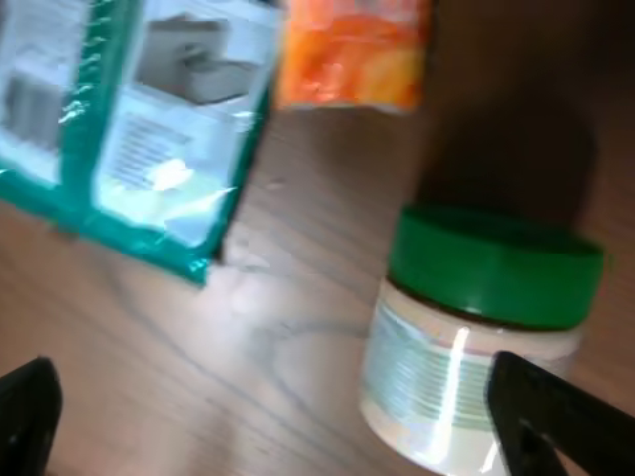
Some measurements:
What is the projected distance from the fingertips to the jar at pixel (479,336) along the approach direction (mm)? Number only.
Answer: 34
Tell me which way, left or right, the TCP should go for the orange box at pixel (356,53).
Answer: right
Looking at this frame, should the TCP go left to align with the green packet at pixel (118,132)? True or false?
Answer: true
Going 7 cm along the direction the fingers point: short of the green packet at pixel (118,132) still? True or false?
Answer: true
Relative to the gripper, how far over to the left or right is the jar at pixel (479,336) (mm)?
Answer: 65 to the right
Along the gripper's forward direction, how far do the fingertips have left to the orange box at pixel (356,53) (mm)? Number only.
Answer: 87
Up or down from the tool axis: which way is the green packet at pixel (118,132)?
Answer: up
